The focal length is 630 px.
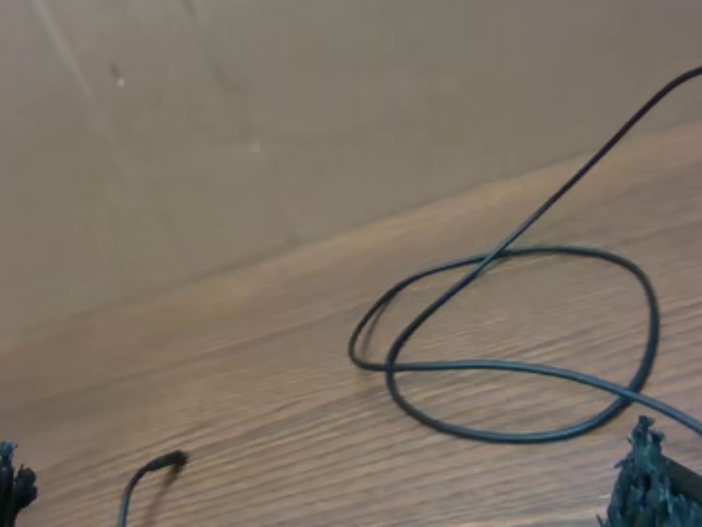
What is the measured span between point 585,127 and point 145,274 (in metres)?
0.486

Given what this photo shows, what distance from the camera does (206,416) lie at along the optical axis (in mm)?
456

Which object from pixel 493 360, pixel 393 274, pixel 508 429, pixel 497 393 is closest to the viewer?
pixel 508 429

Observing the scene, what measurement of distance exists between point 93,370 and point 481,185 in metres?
0.418

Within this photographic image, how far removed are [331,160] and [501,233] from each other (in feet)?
0.622

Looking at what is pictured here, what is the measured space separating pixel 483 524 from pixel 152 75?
49.5cm

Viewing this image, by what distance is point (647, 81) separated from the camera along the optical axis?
1.863ft

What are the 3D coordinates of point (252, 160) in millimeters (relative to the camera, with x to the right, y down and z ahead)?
(-100, -104, 628)

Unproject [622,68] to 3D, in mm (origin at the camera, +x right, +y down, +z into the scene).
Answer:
(241, -174, 564)

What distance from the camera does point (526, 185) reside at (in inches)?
23.03

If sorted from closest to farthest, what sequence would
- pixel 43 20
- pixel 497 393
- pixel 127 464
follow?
pixel 497 393 < pixel 127 464 < pixel 43 20

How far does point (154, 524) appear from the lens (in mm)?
378

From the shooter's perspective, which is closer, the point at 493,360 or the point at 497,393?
the point at 497,393

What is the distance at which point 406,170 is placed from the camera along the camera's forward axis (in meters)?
0.621

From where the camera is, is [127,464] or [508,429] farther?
[127,464]

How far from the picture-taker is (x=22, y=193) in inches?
26.04

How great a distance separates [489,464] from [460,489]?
0.020 meters

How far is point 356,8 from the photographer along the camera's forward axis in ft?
1.819

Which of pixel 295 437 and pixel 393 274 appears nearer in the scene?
pixel 295 437

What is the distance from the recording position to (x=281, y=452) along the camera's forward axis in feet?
1.286

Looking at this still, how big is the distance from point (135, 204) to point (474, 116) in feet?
1.188

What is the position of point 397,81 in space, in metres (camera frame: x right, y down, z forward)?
(0.043, -0.170, 0.582)

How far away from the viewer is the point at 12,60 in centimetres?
59.5
